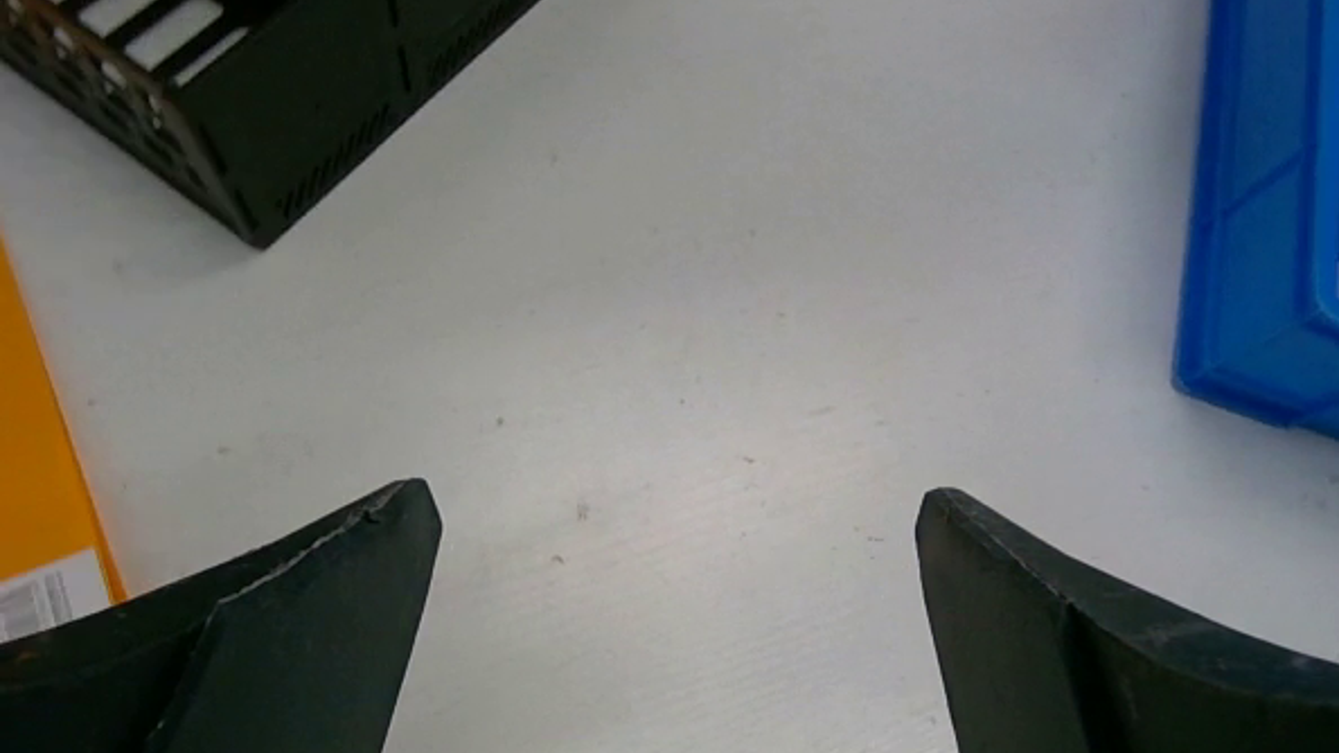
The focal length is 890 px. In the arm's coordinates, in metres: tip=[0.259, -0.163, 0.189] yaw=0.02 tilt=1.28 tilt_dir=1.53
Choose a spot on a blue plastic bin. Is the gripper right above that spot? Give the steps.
Blue plastic bin: at (1274, 350)
Spot straight below the gripper: (583, 641)
Offset right in the picture ≈ 0.257 m
Offset up in the picture ≈ 0.112 m
Picture right, in the arm's axes = (cos(yaw), sin(yaw)) = (cos(0.02), sin(0.02)) = (1.000, 0.020)
Picture up, in the arm's axes = (-sin(yaw), cos(yaw)) = (-0.020, 1.000)
Move = offset right * picture right + offset up * picture up = 0.257 * (1.000, 0.020) + 0.112 * (-0.020, 1.000) = (0.255, 0.117) m
Target = tip + move = (0.259, -0.163) + (0.255, 0.117) = (0.514, -0.046) m
Length of the move = sqrt(0.255^2 + 0.117^2) = 0.281 m
Lined up (within 0.02 m)? 0.281 >= 0.02, so no
